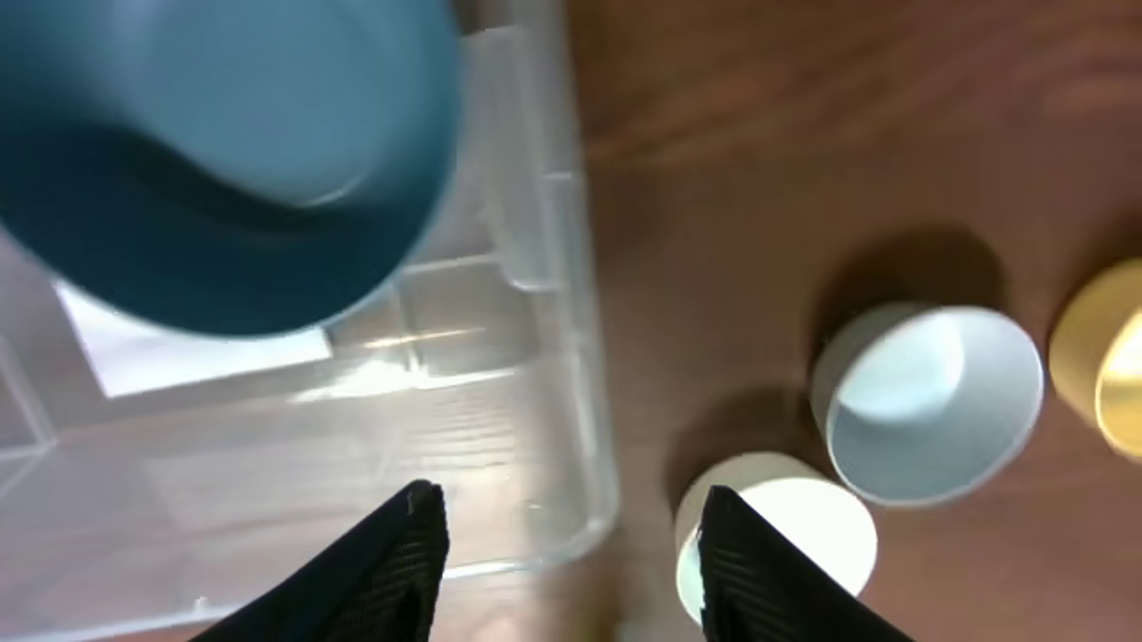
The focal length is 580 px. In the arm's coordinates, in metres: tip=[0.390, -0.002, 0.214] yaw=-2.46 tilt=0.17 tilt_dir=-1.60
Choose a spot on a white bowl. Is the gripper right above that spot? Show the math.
White bowl: at (925, 400)
Where the gripper would land: (522, 259)
Offset right in the picture ≈ 0.248 m
Offset up in the picture ≈ -0.091 m
Picture right, in the arm's axes = (cos(yaw), sin(yaw)) = (cos(-2.46), sin(-2.46)) = (-0.777, -0.630)
Picture up, in the arm's axes = (-sin(yaw), cos(yaw)) = (0.630, -0.777)
Move = offset right * picture right + offset up * picture up = 0.248 * (-0.777, -0.630) + (-0.091) * (0.630, -0.777) = (-0.250, -0.086) m
Goal = tip + move = (0.390, -0.002) + (-0.250, -0.086) = (0.140, -0.088) m
Distance to move = sqrt((-0.250)^2 + (-0.086)^2) = 0.264 m
Lined up (within 0.02 m)? 0.264 >= 0.02, so no
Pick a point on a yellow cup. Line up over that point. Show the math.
Yellow cup: at (1096, 339)
Where the gripper would land: (522, 259)
Offset right in the picture ≈ 0.313 m
Offset up in the picture ≈ -0.041 m
Picture right, in the arm's axes = (cos(yaw), sin(yaw)) = (cos(-2.46), sin(-2.46)) = (-0.777, -0.630)
Picture up, in the arm's axes = (-sin(yaw), cos(yaw)) = (0.630, -0.777)
Move = offset right * picture right + offset up * picture up = 0.313 * (-0.777, -0.630) + (-0.041) * (0.630, -0.777) = (-0.269, -0.165) m
Goal = tip + move = (0.390, -0.002) + (-0.269, -0.165) = (0.121, -0.167) m
Distance to move = sqrt((-0.269)^2 + (-0.165)^2) = 0.316 m
Lined up before the move (within 0.02 m)? 0.316 >= 0.02, so no
